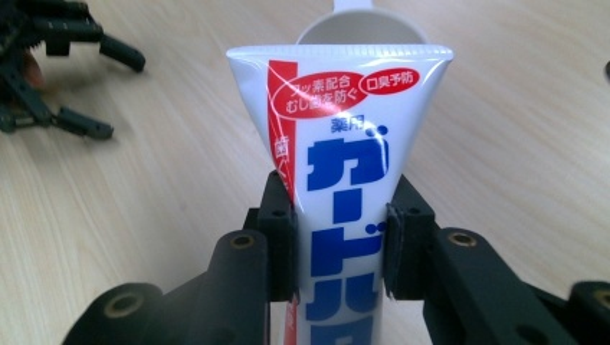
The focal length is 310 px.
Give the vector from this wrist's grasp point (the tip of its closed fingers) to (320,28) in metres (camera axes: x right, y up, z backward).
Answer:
(0.000, 0.092, -0.073)

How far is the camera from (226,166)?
10.21 inches

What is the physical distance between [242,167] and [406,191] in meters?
0.189

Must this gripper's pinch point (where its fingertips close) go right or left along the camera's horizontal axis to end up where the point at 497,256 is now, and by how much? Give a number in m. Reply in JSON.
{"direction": "right", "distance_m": 0.031}

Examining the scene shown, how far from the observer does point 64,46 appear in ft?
0.937

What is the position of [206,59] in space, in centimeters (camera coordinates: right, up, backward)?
(-10.0, 11.4, -31.7)

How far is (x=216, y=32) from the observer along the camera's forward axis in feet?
1.093

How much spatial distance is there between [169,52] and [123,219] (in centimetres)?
18.2

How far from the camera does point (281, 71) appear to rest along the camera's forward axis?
0.074m

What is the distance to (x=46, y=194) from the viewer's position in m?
0.262

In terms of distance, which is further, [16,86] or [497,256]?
[16,86]

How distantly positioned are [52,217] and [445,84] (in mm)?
349

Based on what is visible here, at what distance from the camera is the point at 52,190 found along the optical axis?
0.865 feet

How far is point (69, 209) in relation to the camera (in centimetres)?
25.4

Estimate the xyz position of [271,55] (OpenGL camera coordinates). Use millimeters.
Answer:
(-8, 28, -75)

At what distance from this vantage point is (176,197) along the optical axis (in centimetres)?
25.1

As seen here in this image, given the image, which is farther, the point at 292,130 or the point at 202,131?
the point at 202,131

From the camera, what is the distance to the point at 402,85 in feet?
0.244

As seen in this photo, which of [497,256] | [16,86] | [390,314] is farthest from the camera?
[16,86]

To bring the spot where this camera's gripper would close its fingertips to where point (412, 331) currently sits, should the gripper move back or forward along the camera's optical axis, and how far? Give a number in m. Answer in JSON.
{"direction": "forward", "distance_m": 0.082}

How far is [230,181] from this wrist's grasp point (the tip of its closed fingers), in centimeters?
15.6

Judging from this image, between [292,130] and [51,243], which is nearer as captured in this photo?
[292,130]

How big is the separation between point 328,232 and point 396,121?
0.033 m

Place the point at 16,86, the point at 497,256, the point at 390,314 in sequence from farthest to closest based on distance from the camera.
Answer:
1. the point at 16,86
2. the point at 390,314
3. the point at 497,256

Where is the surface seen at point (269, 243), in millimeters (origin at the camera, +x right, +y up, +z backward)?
(-8, -17, -75)

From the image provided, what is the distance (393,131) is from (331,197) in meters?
0.022

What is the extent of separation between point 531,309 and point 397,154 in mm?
41
